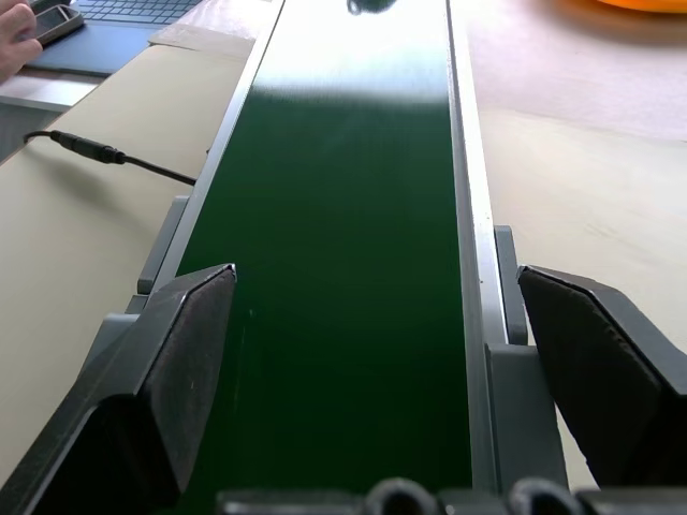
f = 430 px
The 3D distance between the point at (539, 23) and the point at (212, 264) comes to 12.3 inches.
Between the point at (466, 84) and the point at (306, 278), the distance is 3.9 inches.
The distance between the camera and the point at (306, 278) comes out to 4.5 inches.
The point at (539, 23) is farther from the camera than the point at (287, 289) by 7.5 inches.
